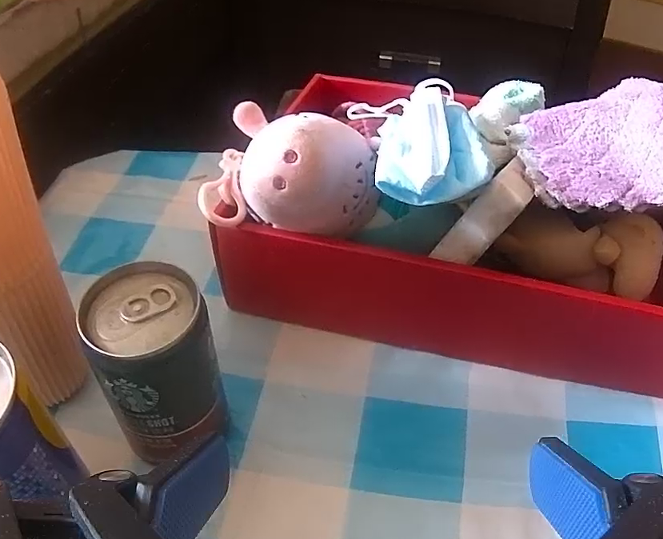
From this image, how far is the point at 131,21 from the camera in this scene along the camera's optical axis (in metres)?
0.59

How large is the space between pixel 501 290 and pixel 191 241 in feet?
0.71

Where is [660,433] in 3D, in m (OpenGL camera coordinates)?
(0.181, -0.090, -0.287)

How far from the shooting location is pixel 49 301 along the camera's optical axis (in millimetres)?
264

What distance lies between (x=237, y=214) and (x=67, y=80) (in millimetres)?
309

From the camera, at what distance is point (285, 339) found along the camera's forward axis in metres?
0.34

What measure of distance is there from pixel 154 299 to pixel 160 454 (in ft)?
0.26

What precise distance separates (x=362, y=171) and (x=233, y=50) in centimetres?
67.6

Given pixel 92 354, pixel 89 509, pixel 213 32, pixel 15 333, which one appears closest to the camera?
pixel 89 509

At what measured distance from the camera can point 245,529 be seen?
25.9 centimetres

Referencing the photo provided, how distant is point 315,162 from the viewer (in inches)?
10.32

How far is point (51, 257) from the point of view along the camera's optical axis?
0.27 meters

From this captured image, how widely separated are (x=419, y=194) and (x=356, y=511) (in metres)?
0.15

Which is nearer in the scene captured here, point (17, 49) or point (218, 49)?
point (17, 49)

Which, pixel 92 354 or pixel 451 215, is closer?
pixel 92 354

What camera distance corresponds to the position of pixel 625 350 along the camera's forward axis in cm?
28.5

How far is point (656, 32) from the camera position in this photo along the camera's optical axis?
41.24 inches

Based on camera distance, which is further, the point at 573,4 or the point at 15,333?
the point at 573,4

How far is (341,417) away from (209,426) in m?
0.07

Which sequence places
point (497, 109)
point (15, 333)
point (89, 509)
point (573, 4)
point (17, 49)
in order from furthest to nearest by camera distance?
point (573, 4) → point (17, 49) → point (497, 109) → point (15, 333) → point (89, 509)

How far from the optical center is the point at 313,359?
0.33 meters

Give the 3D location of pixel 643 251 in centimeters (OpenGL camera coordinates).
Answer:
(17.8, 1.3, -31.1)

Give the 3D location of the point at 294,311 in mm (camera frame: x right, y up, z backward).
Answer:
(-21, -24, -341)
